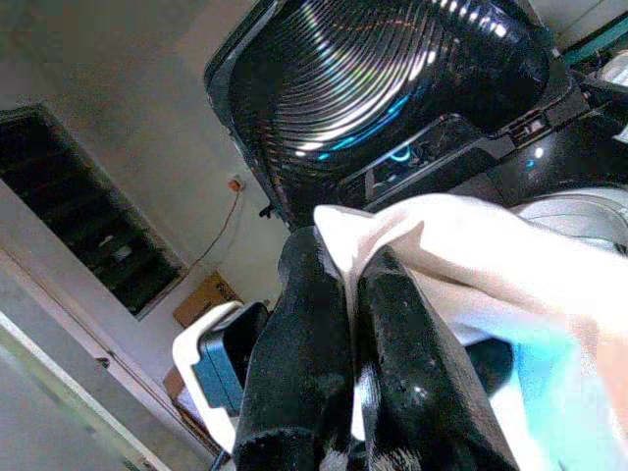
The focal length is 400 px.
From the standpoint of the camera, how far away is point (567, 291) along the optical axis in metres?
0.09

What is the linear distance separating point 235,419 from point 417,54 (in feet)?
1.90

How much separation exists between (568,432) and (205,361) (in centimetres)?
11.5

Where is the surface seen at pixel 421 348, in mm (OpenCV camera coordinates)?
(17, 18, 61)

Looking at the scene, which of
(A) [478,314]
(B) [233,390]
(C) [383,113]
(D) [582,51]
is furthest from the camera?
(D) [582,51]

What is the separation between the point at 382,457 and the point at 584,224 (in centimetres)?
56.2

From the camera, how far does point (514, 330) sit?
0.09 metres

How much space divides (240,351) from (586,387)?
0.370ft

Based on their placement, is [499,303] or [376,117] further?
[376,117]

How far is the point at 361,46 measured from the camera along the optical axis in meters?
0.63

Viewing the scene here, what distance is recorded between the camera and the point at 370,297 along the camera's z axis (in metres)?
0.07

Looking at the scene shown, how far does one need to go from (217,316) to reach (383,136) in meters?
0.54

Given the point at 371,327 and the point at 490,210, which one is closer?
the point at 371,327

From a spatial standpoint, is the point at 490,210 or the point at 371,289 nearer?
the point at 371,289

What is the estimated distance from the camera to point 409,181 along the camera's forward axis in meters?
0.65

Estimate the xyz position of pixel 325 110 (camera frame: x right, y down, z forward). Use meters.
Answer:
(0.023, -0.202, 0.682)

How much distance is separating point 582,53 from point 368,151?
63.1 centimetres

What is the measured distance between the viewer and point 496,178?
1.912 ft

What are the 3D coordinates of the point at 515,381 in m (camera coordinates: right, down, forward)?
(0.047, 0.035, 0.092)

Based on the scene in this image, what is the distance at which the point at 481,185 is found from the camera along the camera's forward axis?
59.7cm

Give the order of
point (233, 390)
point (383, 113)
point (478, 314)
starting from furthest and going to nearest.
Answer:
point (383, 113)
point (233, 390)
point (478, 314)

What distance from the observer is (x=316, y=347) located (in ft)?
0.20

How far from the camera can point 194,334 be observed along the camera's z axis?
0.15 meters
